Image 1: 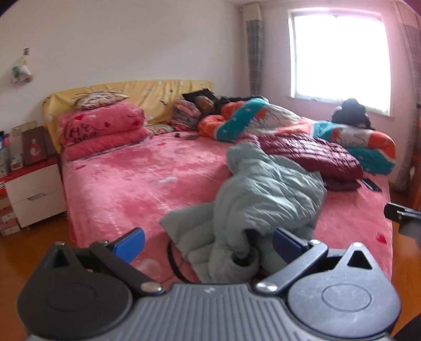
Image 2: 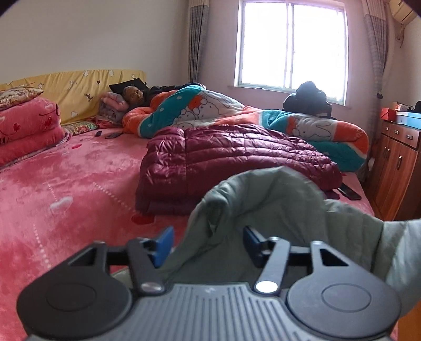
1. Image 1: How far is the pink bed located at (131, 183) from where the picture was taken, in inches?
28.3
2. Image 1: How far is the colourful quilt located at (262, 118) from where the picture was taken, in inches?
47.1
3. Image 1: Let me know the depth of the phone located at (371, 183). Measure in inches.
23.9
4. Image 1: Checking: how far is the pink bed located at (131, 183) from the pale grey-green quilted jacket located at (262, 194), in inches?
22.4
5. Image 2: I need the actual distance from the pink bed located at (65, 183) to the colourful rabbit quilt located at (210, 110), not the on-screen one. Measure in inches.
30.7
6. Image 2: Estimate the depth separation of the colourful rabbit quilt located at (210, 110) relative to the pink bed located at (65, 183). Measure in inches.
19.1
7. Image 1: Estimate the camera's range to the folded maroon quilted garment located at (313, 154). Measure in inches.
23.6
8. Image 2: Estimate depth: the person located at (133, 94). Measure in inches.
53.9
